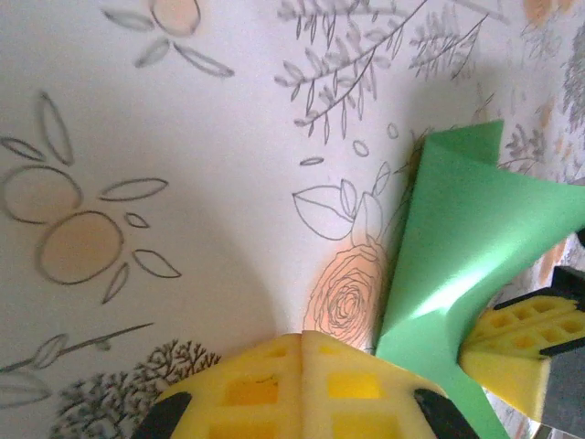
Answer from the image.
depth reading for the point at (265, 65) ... 2.9 inches.
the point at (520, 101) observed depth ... 6.9 inches.
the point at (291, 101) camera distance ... 3.1 inches.
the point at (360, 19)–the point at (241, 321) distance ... 3.1 inches.
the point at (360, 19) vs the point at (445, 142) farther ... The point at (445, 142).
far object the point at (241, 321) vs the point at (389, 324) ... The point at (389, 324).
